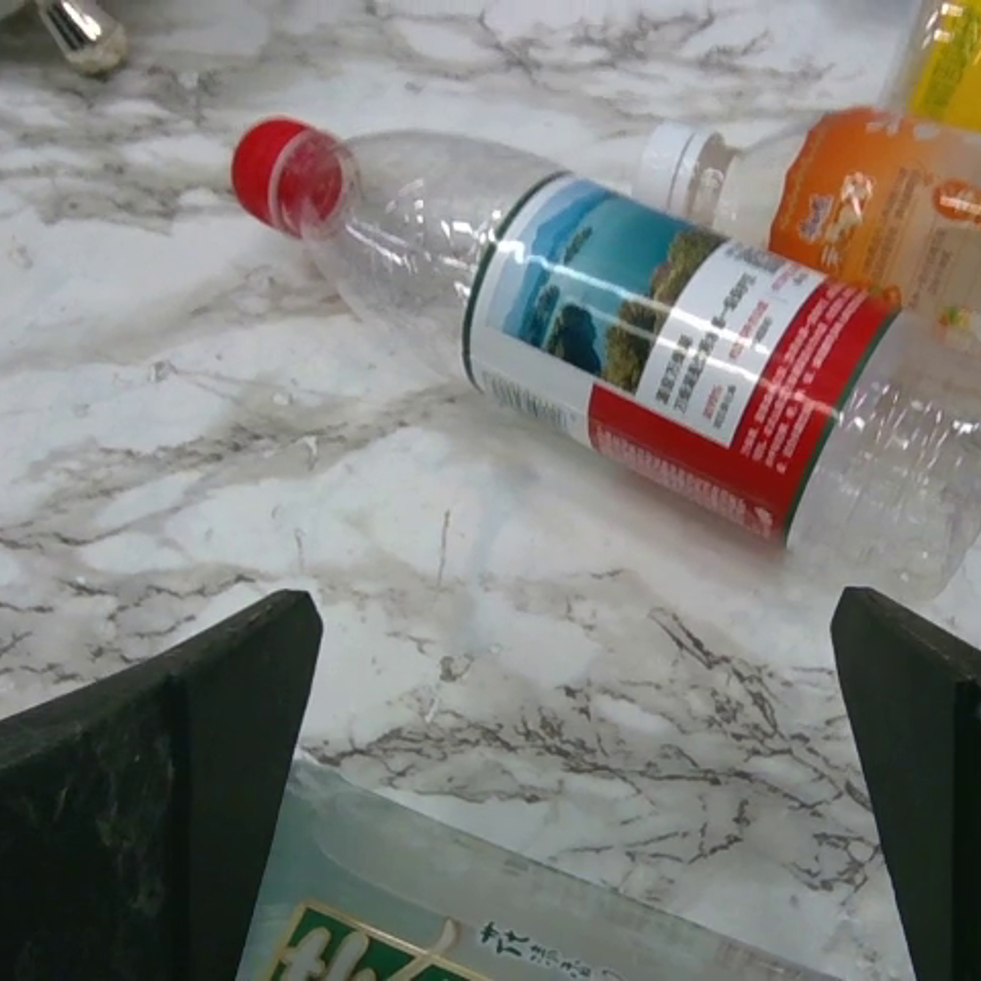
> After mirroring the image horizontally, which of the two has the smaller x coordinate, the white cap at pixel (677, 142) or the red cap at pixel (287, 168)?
the white cap
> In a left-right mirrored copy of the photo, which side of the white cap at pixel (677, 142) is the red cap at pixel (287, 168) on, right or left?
right
